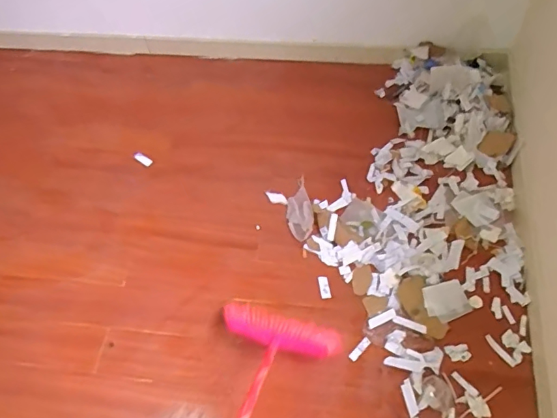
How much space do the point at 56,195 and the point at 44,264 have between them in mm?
262

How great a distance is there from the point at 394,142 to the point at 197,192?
0.725m

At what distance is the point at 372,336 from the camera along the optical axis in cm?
135.9

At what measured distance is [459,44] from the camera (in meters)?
1.845

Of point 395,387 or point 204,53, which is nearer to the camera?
point 395,387

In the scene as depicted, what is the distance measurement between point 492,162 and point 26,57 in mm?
1908

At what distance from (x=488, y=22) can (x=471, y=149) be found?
1.767ft

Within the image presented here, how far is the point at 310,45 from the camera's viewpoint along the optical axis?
1904 mm

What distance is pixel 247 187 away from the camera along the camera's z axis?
1.670 meters

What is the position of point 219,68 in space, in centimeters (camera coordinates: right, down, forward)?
(-23.4, -56.7, 195.3)

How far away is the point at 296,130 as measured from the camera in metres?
1.765

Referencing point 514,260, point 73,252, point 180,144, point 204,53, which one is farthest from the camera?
point 204,53

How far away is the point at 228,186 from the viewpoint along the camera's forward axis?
167.7cm

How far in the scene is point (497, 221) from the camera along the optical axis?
1.513 meters

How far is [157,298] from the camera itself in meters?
1.484

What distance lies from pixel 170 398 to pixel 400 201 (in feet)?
3.032

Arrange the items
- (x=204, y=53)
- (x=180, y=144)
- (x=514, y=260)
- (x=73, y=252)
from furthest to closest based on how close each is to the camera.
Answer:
(x=204, y=53)
(x=180, y=144)
(x=73, y=252)
(x=514, y=260)

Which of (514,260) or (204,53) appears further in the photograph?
(204,53)

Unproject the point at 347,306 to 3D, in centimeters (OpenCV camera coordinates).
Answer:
(20.5, 28.7, 141.8)

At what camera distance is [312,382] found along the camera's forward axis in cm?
130.2

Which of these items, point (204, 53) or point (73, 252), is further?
point (204, 53)

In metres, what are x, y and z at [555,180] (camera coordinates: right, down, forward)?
(0.867, -0.088, 1.470)

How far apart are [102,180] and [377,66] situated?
1149 mm
